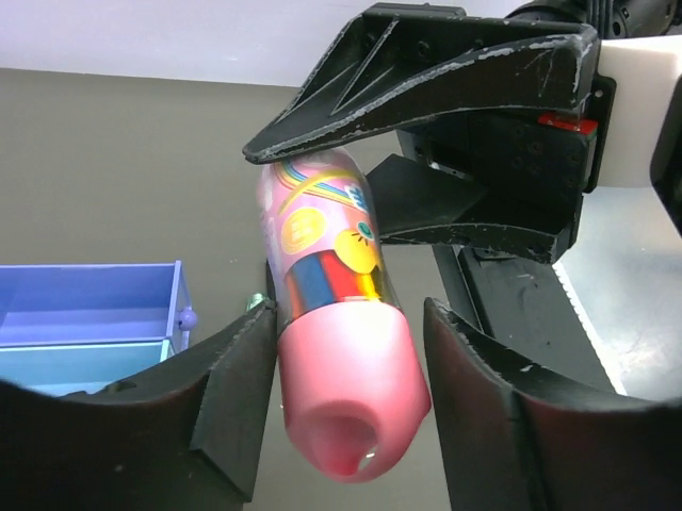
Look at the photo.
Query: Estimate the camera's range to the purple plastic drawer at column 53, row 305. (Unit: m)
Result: 0.386 m.
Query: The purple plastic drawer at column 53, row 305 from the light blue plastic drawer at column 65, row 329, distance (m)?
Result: 0.026 m.
